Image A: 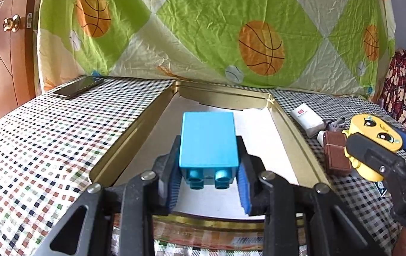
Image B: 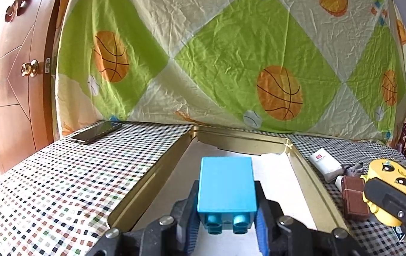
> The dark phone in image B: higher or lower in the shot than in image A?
lower
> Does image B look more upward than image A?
yes
